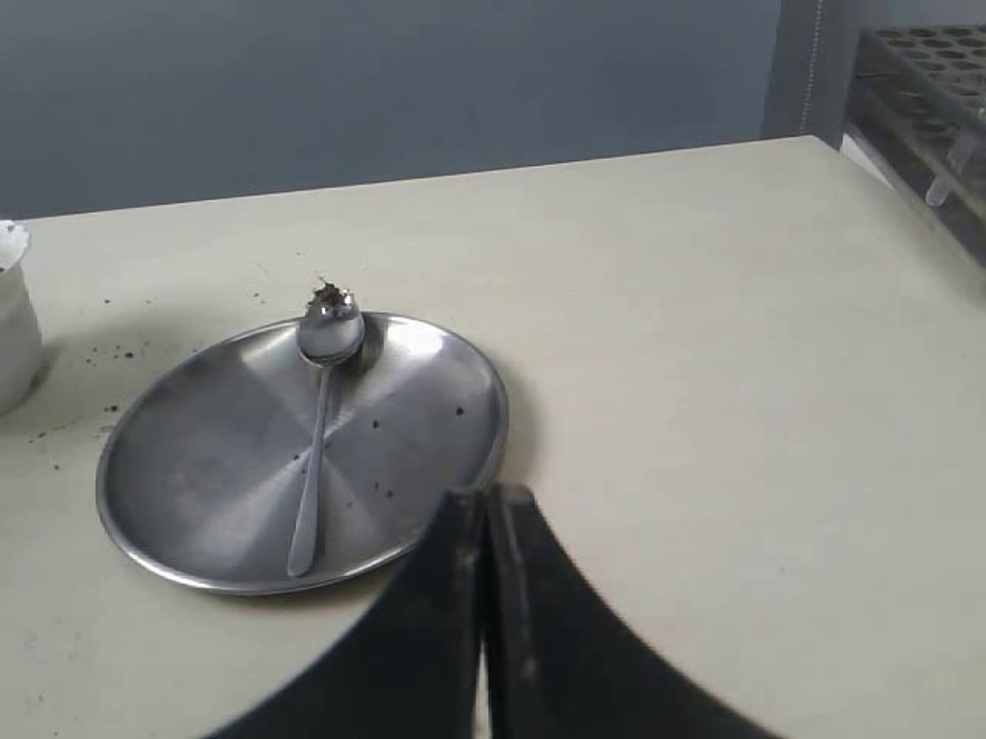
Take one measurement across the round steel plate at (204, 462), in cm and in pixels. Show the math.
Actual size ≈ 20.4 cm
Edge pixels: (102, 520), (502, 387)
Apparent size = √((502 - 102)² + (520 - 387)²) = 422 px
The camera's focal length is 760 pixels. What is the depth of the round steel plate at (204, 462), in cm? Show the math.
Depth = focal length × actual size / apparent size = 760 × 20.4 / 422 = 36.7 cm
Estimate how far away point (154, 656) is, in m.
0.316
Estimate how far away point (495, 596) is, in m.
0.090
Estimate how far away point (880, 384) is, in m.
0.420
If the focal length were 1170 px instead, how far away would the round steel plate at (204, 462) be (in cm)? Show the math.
Depth = focal length × actual size / apparent size = 1170 × 20.4 / 422 = 56.6 cm
